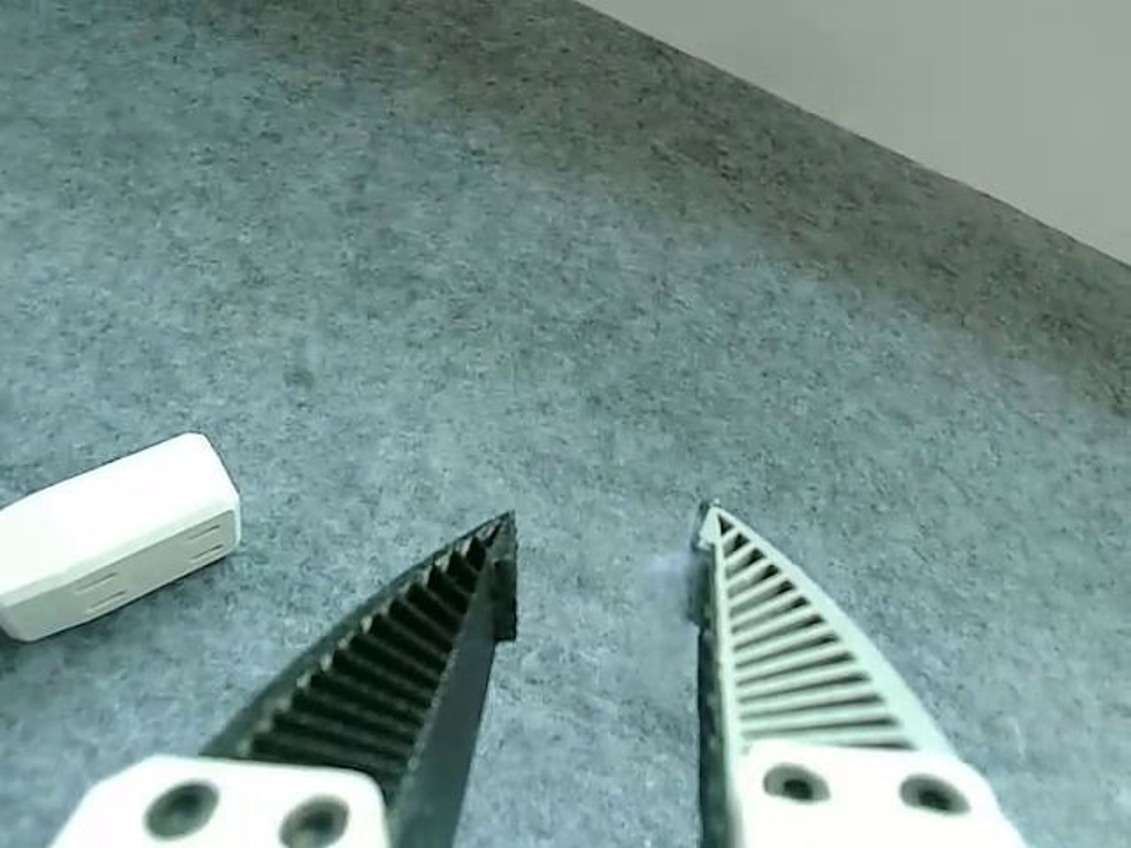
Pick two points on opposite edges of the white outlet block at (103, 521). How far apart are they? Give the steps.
Physical size: about 3.0 cm
Edge pixels: (85, 474), (134, 599)
Apparent size = sqrt((134 - 85)^2 + (599 - 474)^2) = 134 px
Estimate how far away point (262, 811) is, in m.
0.071
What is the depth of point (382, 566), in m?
0.198
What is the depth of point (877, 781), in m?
0.074
